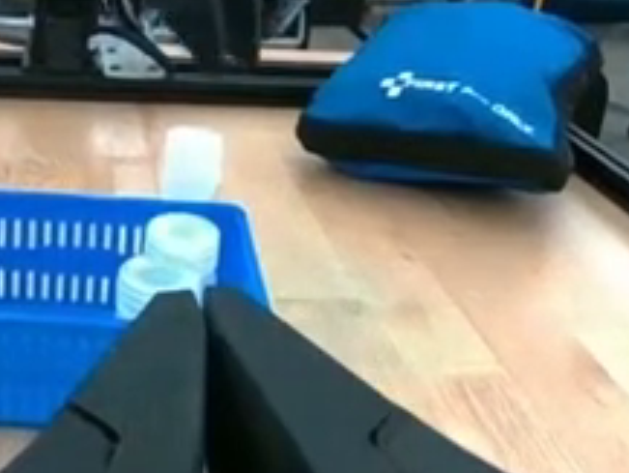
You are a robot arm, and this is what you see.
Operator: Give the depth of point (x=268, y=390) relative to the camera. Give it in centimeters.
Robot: 8.1 cm.
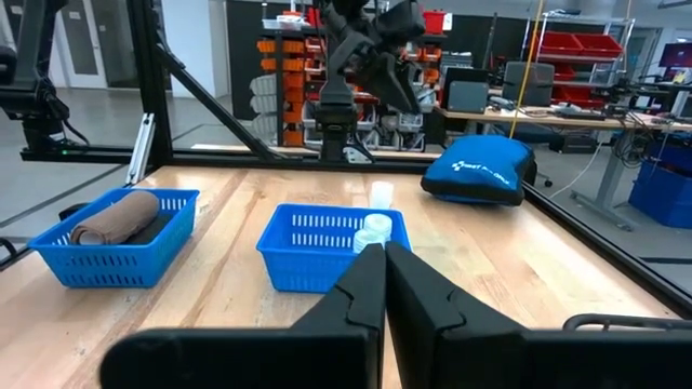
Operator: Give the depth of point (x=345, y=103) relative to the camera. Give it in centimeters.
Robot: 70.5 cm.
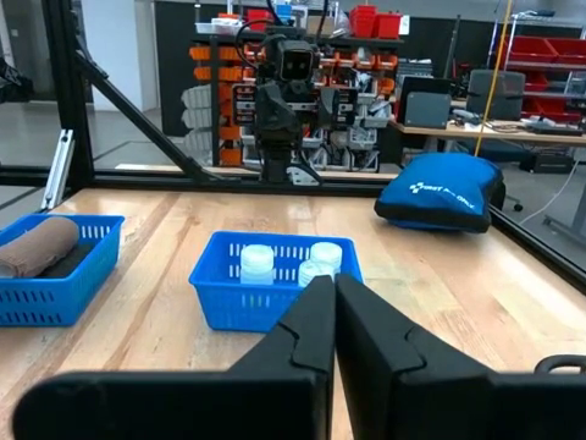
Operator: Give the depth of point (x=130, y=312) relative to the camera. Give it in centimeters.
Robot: 38.4 cm.
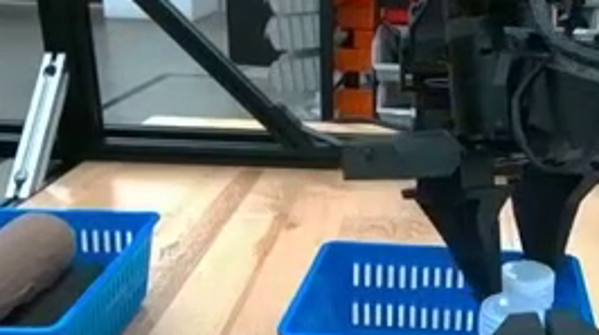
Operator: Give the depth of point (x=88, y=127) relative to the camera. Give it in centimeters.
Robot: 78.8 cm.
